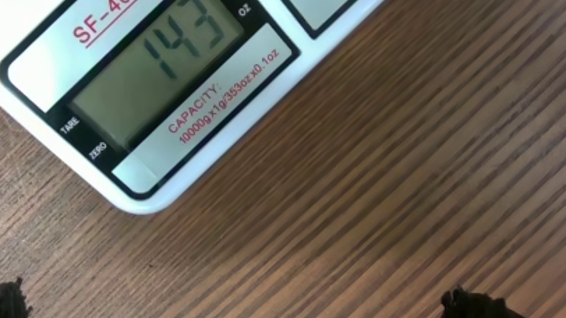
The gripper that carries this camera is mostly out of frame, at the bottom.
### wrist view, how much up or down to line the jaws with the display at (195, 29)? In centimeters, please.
4.6 centimetres up relative to the gripper axis.

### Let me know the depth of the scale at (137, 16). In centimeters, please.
12.5 centimetres from the camera.

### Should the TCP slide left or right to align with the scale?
The scale? left.

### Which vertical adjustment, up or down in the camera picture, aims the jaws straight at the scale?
The gripper should go up.

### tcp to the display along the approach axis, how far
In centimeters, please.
About 6.1 centimetres, forward only.

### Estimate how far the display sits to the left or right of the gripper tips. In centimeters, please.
My estimate is 1.5 centimetres left.

